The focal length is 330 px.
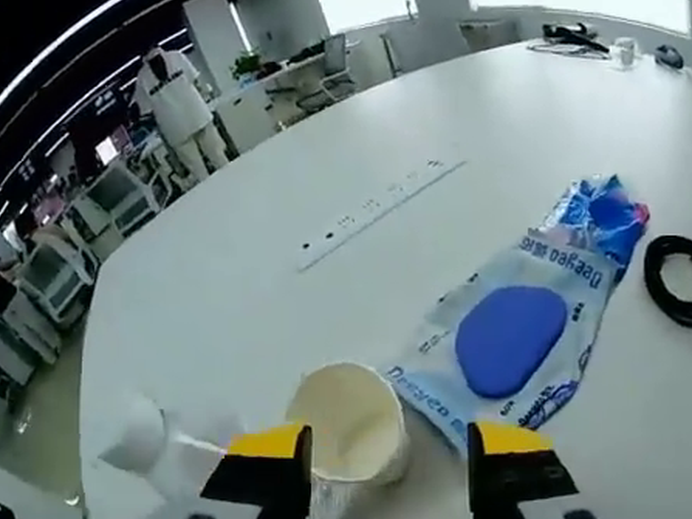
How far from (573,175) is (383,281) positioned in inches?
11.78

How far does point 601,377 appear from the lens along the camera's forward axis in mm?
179

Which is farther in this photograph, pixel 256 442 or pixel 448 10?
pixel 448 10

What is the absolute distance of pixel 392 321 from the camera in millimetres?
292

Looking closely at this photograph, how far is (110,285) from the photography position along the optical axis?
0.619 m

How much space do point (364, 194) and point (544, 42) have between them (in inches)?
58.06

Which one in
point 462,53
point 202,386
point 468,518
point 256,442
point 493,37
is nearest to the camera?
point 256,442

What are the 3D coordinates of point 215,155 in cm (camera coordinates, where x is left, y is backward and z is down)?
(111.1, -250.8, -87.5)

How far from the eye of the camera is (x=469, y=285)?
272 mm

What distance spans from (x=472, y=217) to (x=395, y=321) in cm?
16.0

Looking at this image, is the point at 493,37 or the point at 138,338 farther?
the point at 493,37

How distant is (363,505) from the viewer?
182 millimetres

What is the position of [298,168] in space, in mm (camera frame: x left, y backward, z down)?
(98, -631, -182)

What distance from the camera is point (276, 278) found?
0.399 metres

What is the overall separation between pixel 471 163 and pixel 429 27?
1387 mm

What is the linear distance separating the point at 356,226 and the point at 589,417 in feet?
1.096

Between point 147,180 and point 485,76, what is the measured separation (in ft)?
7.761

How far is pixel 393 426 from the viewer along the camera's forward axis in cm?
19.1

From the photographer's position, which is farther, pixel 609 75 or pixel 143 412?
pixel 609 75

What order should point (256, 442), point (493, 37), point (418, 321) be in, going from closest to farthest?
point (256, 442), point (418, 321), point (493, 37)

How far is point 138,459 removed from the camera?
0.083 metres

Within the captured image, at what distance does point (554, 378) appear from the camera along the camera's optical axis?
191 millimetres

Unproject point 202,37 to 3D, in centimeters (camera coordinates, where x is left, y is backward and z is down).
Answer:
(251.1, -410.7, -366.1)
